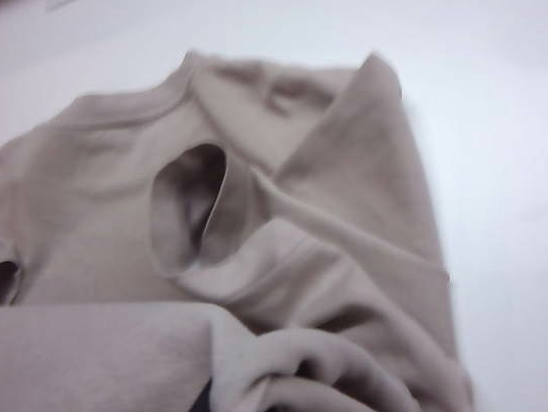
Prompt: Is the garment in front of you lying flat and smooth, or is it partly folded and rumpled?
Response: Partly folded and rumpled

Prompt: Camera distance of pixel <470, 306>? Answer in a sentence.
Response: The depth of pixel <470, 306> is 22.5 cm.

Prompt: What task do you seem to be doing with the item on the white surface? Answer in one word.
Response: Folding

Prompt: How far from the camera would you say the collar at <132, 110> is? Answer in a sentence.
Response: The camera sees the collar at <132, 110> at a depth of 37.7 cm.

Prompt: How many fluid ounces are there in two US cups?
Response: Two US cups hold 16 US fluid ounces.

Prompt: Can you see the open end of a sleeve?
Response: Yes, a cuff opening is visible.

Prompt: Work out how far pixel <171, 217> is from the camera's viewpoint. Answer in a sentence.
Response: The distance between the camera and pixel <171, 217> comes out to 25.5 cm.

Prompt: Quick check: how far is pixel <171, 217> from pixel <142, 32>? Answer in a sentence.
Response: The real-world distance between pixel <171, 217> and pixel <142, 32> is approximately 23.6 cm.

